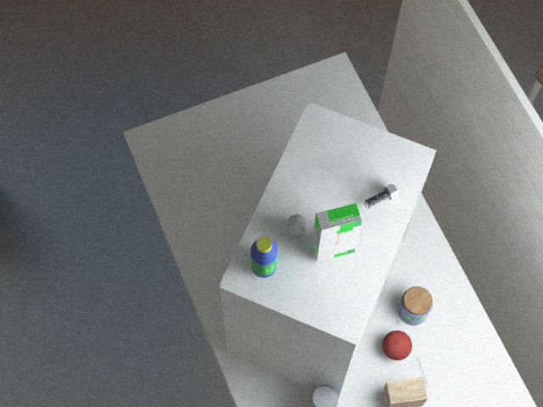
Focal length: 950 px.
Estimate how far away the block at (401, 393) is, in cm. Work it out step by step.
True size ~ 10.0 cm
Opposite edges: (384, 396), (425, 391)
Size in pixels = sqrt((425 - 384)**2 + (396 - 391)**2) = 41 px
Depth = focal length * true size / size in pixels = 950 * 10.0 / 41 = 231.7 cm
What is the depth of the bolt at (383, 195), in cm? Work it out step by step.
True size ~ 7.5 cm
Opposite edges: (365, 204), (396, 189)
Size in pixels = sqrt((396 - 365)**2 + (204 - 189)**2) = 34 px
Depth = focal length * true size / size in pixels = 950 * 7.5 / 34 = 209.6 cm
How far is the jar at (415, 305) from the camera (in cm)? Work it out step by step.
True size ~ 7.6 cm
Opposite edges: (401, 299), (429, 312)
Size in pixels = sqrt((429 - 401)**2 + (312 - 299)**2) = 31 px
Depth = focal length * true size / size in pixels = 950 * 7.6 / 31 = 232.9 cm
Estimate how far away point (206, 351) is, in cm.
341.9
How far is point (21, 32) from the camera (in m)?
3.970
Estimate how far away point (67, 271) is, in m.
3.539
